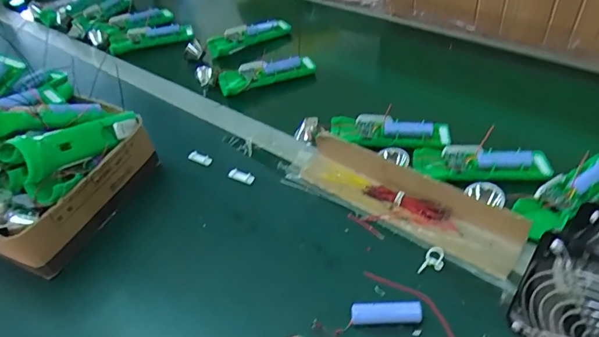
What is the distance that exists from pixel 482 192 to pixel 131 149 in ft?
1.446

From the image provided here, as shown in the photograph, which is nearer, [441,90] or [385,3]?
[385,3]

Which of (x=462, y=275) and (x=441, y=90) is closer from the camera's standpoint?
(x=462, y=275)

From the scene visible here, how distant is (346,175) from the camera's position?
593 mm

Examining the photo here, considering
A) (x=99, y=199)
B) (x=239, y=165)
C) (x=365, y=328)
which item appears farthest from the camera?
(x=239, y=165)

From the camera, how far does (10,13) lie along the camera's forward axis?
1.247m

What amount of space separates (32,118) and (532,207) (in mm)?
599

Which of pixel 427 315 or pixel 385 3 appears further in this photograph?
pixel 385 3

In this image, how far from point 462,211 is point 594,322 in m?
0.199

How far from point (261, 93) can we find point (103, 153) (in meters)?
0.328

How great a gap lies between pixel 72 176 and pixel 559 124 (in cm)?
106.8

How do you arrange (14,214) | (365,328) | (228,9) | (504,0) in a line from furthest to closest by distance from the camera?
(228,9)
(504,0)
(14,214)
(365,328)

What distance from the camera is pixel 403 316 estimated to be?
44.1 cm

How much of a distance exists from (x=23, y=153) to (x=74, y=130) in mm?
62

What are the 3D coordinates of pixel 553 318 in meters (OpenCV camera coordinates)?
(0.206, 0.121, 0.367)

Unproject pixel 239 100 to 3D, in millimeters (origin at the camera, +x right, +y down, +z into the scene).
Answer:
(-106, -121, 800)

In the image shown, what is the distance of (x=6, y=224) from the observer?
499 mm

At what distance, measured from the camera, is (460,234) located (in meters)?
0.511

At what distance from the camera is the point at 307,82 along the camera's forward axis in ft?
2.722

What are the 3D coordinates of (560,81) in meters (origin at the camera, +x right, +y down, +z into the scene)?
(0.609, -0.203, 1.055)

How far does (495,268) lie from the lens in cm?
47.9

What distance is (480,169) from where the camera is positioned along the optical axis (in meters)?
0.572

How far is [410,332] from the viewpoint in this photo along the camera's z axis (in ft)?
1.440
